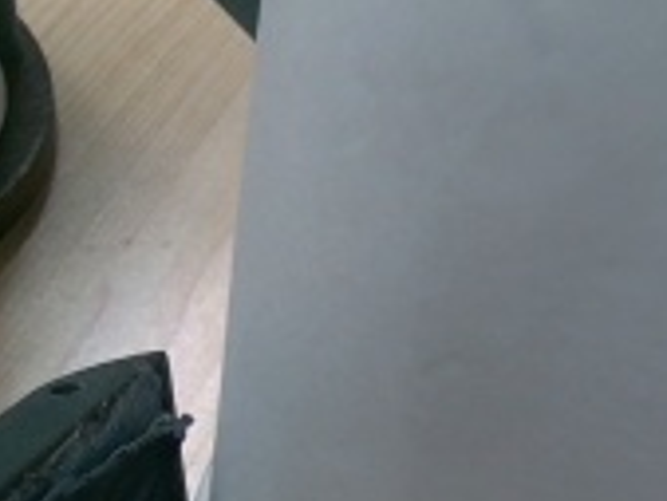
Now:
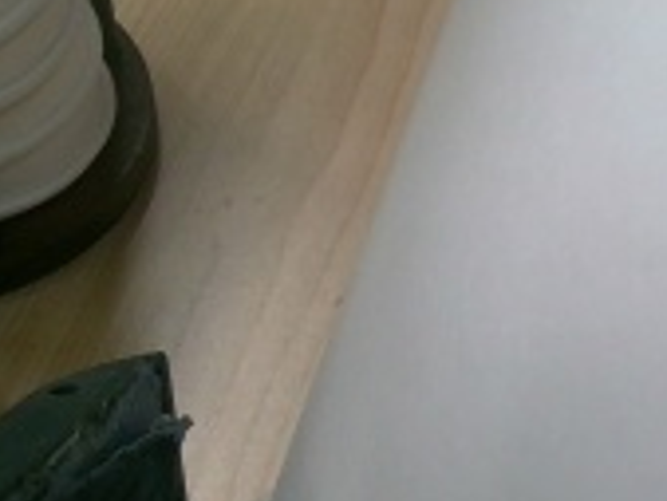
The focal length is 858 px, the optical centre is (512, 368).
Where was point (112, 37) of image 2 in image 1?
[9, 30]
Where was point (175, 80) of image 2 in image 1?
[86, 97]
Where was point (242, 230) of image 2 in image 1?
[140, 276]
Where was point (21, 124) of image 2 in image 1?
out of view
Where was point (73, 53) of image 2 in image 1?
out of view
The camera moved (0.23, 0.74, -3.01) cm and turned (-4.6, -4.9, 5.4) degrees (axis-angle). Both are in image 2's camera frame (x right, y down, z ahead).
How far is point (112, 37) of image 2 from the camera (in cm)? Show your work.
In image 1: (9, 30)
Lens distortion: small
Without the rotation = (9, 30) rotated by (4.6, 4.9, -5.4) degrees = (57, 11)
Shift in x = 57 − 112 = -55 px
Pixels from centre = 57 − 512 = -455 px
Depth = (focal length × move right − pixels from centre × move ahead) ÷ shift = (858 × 0.23 − (-455) × (-3.01)) ÷ (-55) = (197.34 − 1369.55) ÷ (-55) = -1172.21 ÷ (-55) = 21.3 cm
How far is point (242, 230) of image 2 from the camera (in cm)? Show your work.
In image 1: (140, 276)
Lens distortion: small
Without the rotation = (140, 276) rotated by (4.6, 4.9, -5.4) degrees = (211, 241)
Shift in x = 211 − 242 = -31 px
Pixels from centre = 211 − 512 = -301 px
Depth = (focal length × move right − pixels from centre × move ahead) ÷ shift = (858 × 0.23 − (-301) × (-3.01)) ÷ (-31) = (197.34 − 906.01) ÷ (-31) = -708.67 ÷ (-31) = 22.9 cm
